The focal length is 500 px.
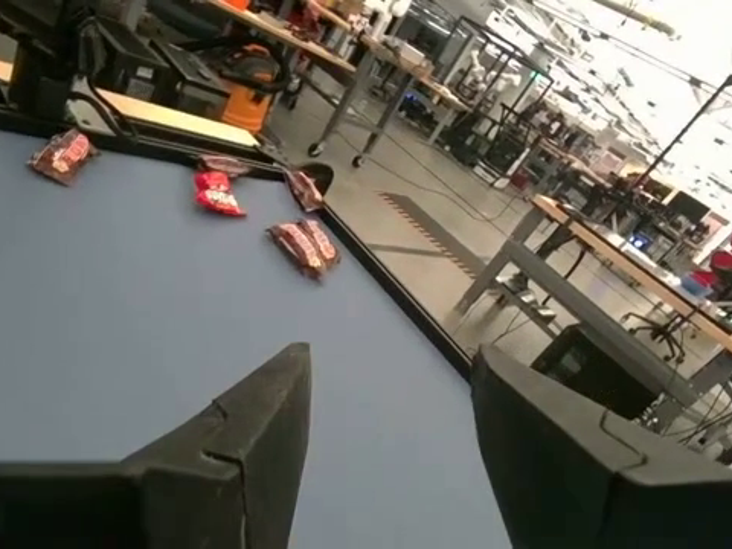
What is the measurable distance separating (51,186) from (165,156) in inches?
7.18

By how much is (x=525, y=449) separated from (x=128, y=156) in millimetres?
616

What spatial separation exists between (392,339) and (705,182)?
4.345m

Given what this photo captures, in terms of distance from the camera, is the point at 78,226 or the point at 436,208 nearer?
the point at 78,226

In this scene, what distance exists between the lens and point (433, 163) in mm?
5432

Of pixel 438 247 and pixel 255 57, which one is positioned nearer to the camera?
pixel 255 57

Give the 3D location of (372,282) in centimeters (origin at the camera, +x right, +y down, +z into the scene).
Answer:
(0.9, 1.2, 67.5)

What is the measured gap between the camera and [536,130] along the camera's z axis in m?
5.071

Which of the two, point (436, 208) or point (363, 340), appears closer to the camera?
point (363, 340)

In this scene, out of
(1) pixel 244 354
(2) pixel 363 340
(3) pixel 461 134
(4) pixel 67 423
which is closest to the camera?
(4) pixel 67 423

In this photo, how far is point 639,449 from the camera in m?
0.064

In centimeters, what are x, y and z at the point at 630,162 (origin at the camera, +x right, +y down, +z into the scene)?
(242.1, -102.8, 457.8)

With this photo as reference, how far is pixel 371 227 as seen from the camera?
3.371m

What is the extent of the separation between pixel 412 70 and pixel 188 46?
174.9cm

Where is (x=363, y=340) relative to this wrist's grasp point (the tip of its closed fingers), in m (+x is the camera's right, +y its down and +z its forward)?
(-0.010, 0.054, 0.434)

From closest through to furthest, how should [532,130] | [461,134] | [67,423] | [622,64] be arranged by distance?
1. [67,423]
2. [622,64]
3. [532,130]
4. [461,134]

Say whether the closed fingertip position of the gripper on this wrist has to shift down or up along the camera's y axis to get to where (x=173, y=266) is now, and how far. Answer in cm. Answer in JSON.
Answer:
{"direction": "up", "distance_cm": 2.7}

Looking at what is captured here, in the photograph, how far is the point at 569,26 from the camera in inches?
189.16

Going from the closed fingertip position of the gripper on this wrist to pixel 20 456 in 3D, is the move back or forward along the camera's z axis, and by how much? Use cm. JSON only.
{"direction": "forward", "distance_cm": 15.1}

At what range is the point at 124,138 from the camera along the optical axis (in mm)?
574

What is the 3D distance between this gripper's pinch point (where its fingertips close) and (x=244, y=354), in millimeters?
337

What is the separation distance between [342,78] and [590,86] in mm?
2524

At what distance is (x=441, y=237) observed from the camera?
407.5 centimetres

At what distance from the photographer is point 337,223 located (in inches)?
28.83

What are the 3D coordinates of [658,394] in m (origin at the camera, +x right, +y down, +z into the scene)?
(1.287, 0.529, 2.201)

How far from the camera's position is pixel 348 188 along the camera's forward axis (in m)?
3.804

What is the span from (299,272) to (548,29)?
5.300 m
